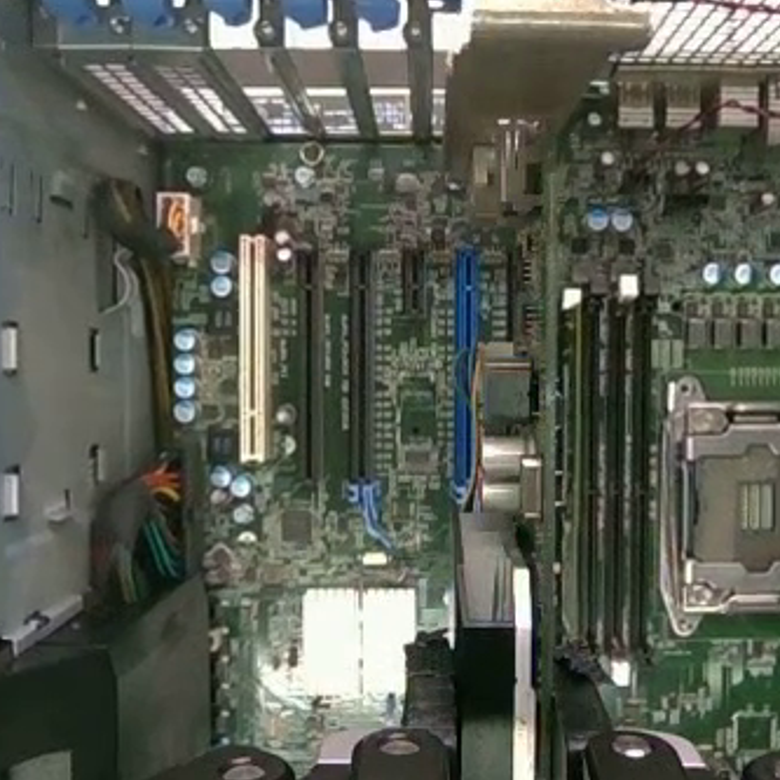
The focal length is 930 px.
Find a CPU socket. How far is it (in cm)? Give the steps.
Pixel: (755, 523)
Edge pixels: (754, 404), (754, 612)
Size in pixels = 612 - 404 = 208 px
True size ≈ 8.3 cm
Depth = focal length * true size / size in pixels = 930 * 8.3 / 208 = 37.1 cm
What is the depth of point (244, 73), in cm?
27.7
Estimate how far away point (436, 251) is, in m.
0.362
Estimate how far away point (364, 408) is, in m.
0.362
